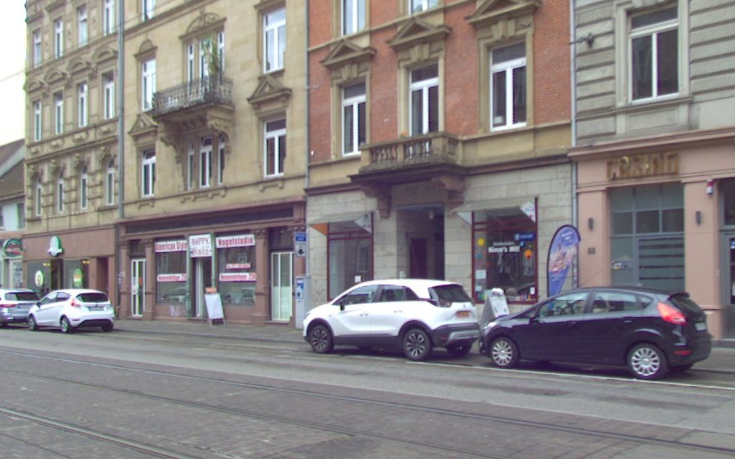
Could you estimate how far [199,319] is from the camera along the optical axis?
84.5ft

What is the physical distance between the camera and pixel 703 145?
14.9m

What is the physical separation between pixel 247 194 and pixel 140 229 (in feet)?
22.9

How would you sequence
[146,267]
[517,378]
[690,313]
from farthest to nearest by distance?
[146,267] > [690,313] > [517,378]

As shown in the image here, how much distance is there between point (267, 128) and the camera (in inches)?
983

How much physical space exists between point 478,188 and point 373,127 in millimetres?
4163

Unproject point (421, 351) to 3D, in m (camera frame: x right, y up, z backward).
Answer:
(1.06, -2.31, -13.67)

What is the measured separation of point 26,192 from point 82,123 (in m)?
6.22

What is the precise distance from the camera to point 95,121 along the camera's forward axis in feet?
104

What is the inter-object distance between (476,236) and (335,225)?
5.24 m

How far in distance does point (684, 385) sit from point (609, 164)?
25.6 feet

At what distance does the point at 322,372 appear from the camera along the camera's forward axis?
11.1 meters

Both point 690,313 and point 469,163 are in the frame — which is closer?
point 690,313

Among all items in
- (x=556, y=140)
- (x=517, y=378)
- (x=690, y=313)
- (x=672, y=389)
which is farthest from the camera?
(x=556, y=140)

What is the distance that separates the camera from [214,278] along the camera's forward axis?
25.5 metres

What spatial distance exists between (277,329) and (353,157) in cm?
565

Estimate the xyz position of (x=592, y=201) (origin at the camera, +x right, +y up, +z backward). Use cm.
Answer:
(517, 61, -1641)

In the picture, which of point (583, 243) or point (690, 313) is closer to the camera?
point (690, 313)

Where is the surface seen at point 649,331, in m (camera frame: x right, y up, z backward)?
(4.40, -1.56, -11.02)

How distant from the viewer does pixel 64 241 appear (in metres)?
32.8

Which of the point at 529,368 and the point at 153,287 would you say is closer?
the point at 529,368

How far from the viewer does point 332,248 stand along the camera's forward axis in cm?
2261

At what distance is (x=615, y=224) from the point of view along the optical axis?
56.1 ft
